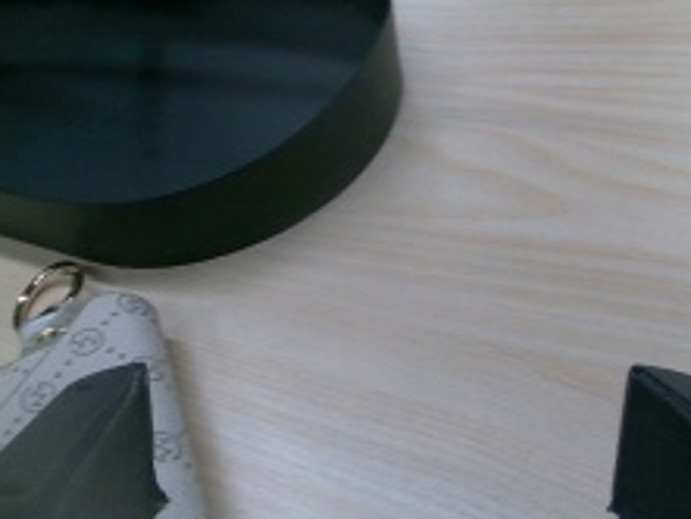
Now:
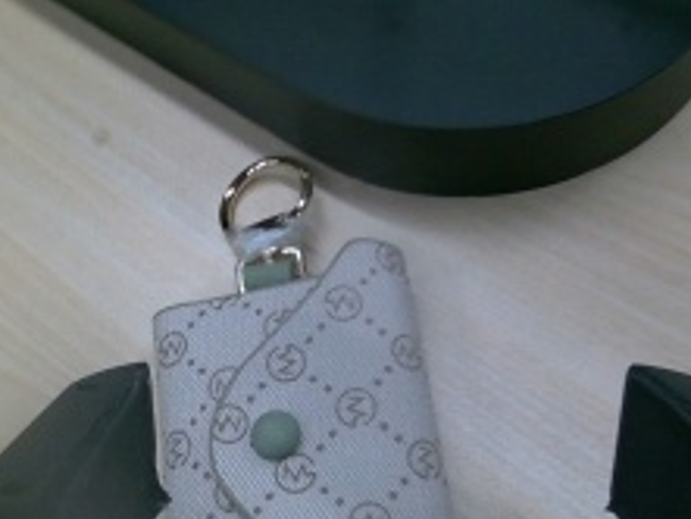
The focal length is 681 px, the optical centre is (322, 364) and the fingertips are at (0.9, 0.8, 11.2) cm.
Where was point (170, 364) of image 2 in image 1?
out of view
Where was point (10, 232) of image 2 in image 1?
out of view
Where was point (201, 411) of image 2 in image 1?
out of view
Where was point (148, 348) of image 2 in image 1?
out of view
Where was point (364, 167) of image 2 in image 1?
[128, 251]
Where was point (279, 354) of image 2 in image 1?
[32, 392]
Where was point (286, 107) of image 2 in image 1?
[68, 226]
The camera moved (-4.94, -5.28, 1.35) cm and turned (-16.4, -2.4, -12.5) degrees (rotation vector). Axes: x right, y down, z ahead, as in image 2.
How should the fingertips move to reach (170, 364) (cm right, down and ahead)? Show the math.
Same point in image 1: out of view, so can't triangulate
Depth ~ 16.0 cm
Right of the camera = (x - centre x) * depth / focal length = (170 - 322) * 16.0 / 681 = -3.6 cm
Down from the camera = (y - centre y) * depth / focal length = (364 - 364) * 16.0 / 681 = 0.0 cm
Offset = (right, down, depth) - fingertips = (-3.6, 0.0, 16.0) - (0.9, 0.8, 11.2) = (-4.5, -0.8, 4.8) cm
Would closing now pinch that exact spot? no
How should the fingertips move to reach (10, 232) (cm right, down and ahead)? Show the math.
Same point in image 1: out of view, so can't triangulate
Depth ~ 20.7 cm
Right of the camera = (x - centre x) * depth / focal length = (10 - 322) * 20.7 / 681 = -9.5 cm
Down from the camera = (y - centre y) * depth / focal length = (232 - 364) * 20.7 / 681 = -4.0 cm
Offset = (right, down, depth) - fingertips = (-9.5, -4.0, 20.7) - (0.9, 0.8, 11.2) = (-10.4, -4.8, 9.5) cm
Would closing now pinch that exact spot? no
